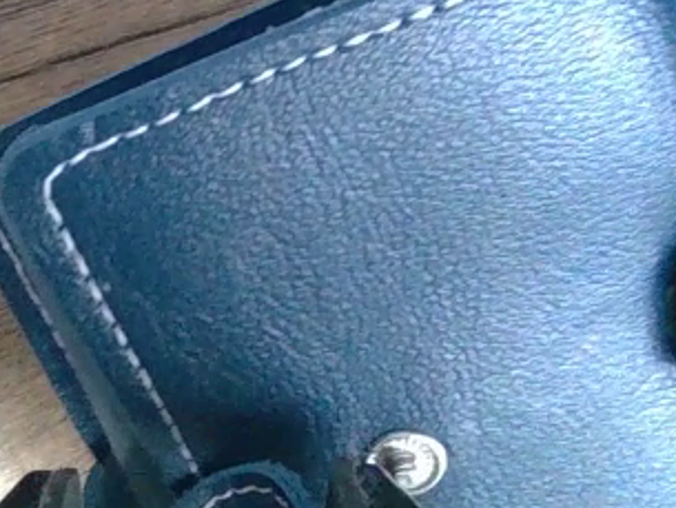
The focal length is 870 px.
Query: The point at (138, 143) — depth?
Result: 3.1 inches
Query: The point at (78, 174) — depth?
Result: 3.1 inches
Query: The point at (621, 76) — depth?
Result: 3.5 inches
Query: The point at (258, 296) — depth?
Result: 3.4 inches
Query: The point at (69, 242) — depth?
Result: 3.2 inches
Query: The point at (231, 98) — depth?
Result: 3.1 inches
